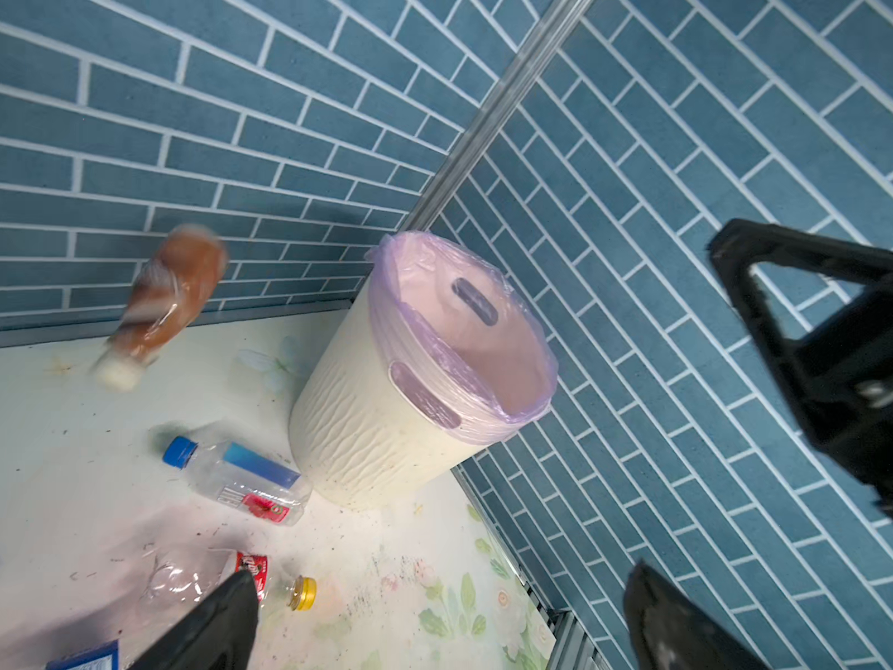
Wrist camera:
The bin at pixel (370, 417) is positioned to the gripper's left.
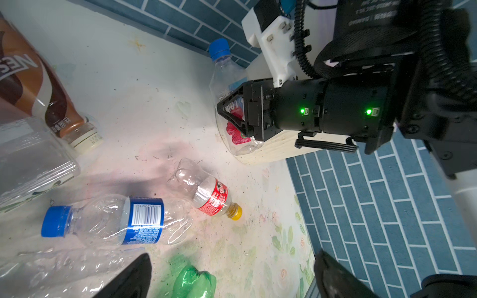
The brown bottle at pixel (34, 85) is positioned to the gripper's left.
